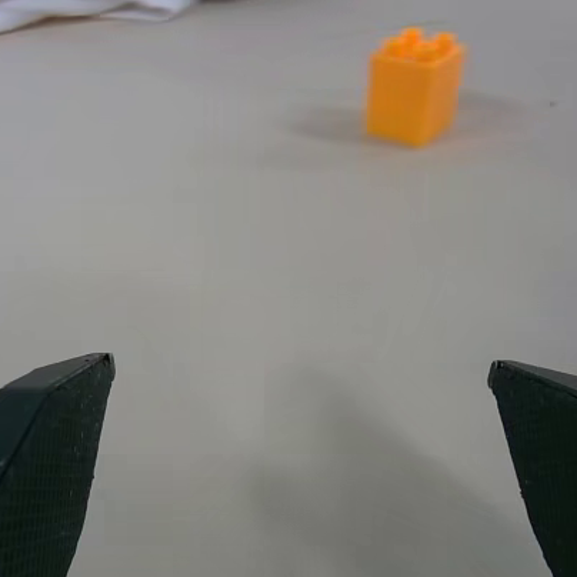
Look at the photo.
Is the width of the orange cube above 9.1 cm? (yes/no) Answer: no
